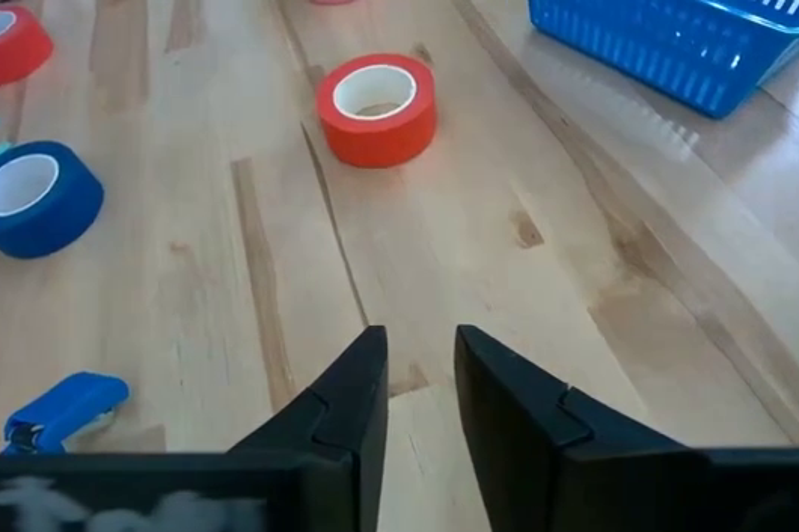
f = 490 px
Using the blue plastic basket located at 704,47 as the anchor, say whether the red tape roll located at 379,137 is right or left of it in the image. Answer: Left
Against the blue stapler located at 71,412, is the red tape roll positioned right or left in this shot? Answer: Right
If someone slid the blue stapler over to the red tape roll, would it travel up or down in the frame? Answer: Up
Would the fingertips go beyond being level with the red tape roll if the gripper moved 90 mm the way it points? Answer: No
